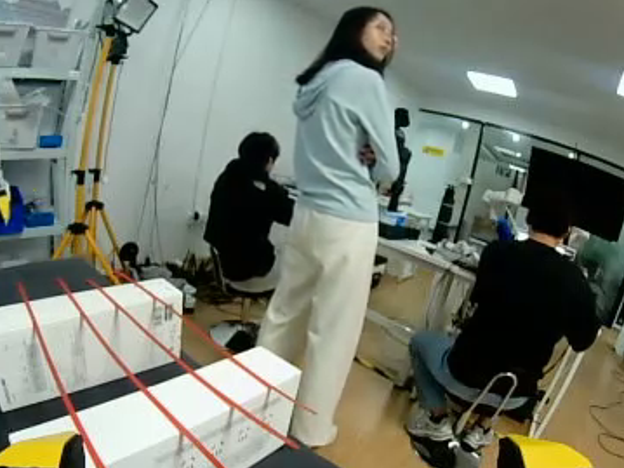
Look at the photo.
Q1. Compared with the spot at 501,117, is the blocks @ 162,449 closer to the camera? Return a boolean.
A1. true

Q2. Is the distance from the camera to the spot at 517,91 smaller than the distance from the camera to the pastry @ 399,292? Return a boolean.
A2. can't see any pastry

